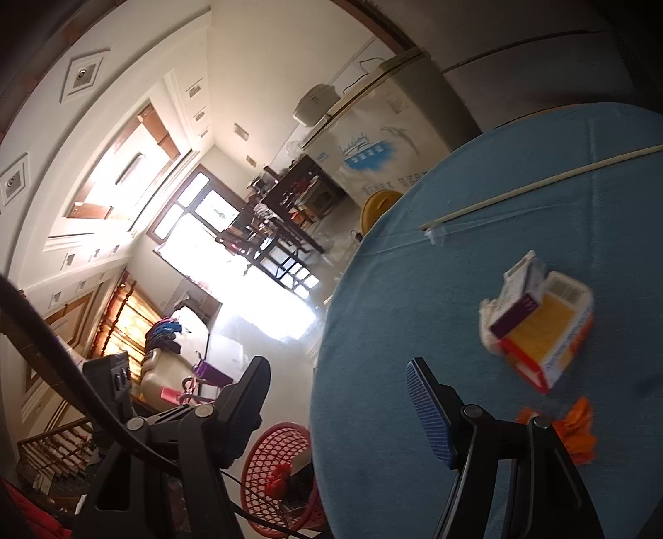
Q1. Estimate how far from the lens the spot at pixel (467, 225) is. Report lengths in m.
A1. It's about 0.323 meters away.

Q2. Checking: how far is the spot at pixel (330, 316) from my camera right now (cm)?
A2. Somewhere near 44.9 centimeters.

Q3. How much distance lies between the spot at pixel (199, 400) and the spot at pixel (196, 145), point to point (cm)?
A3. approx 455.6 centimeters

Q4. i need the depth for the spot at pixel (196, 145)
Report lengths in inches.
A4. 151.8 inches or so.

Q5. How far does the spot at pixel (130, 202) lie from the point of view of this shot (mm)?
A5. Around 3247 millimeters.

